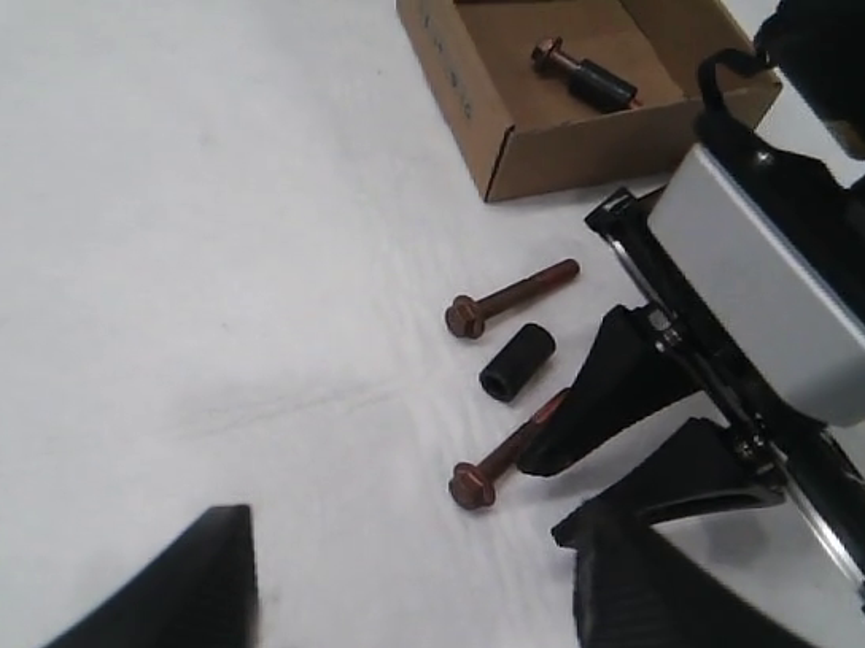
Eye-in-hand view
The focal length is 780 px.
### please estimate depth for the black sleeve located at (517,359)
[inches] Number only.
13

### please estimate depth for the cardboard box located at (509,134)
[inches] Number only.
14

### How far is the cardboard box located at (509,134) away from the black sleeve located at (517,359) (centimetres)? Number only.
10

